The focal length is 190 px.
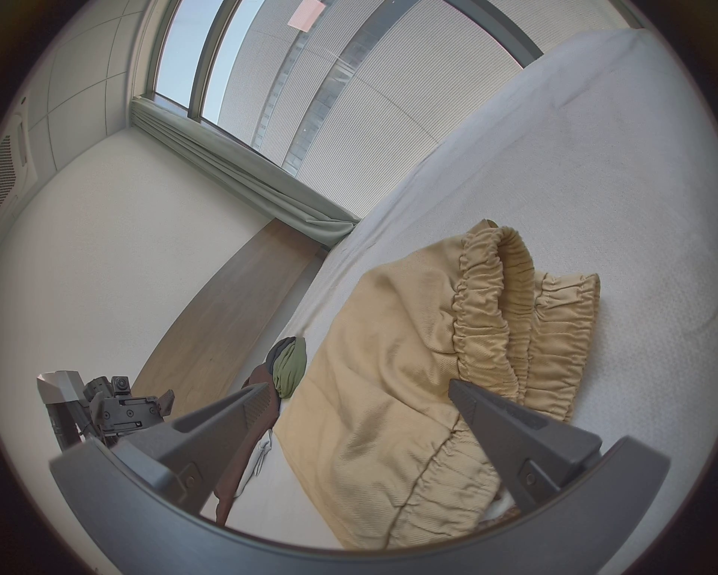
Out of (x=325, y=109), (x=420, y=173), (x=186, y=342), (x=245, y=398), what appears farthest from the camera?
(x=325, y=109)

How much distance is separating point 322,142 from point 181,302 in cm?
116.4

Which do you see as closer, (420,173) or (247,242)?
(420,173)

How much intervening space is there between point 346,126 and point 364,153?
183 millimetres

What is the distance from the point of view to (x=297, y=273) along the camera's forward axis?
1175 mm

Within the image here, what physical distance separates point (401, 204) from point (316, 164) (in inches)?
32.99

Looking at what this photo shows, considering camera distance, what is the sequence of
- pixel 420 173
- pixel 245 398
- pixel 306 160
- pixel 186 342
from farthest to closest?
pixel 306 160
pixel 186 342
pixel 420 173
pixel 245 398

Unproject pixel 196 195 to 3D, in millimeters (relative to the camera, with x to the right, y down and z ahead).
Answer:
(-1097, -624, 1001)

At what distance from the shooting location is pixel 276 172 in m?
1.004

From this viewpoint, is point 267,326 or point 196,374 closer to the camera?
point 196,374

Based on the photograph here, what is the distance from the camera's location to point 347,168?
1.037m

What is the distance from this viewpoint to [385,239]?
0.430 m

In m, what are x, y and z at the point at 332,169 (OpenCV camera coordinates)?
(-0.154, -0.715, 1.059)

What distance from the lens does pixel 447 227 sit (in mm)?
224

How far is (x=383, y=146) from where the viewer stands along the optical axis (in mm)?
914

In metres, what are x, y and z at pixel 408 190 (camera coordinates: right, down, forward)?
(0.159, -0.304, 0.555)

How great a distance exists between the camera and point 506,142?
20.5 cm

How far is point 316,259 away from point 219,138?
3.514 ft

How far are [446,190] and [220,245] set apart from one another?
120.7 cm

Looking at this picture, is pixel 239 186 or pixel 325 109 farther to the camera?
pixel 239 186

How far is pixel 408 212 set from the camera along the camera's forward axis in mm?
410

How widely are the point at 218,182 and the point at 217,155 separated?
205 mm

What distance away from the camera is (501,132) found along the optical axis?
23.5 centimetres
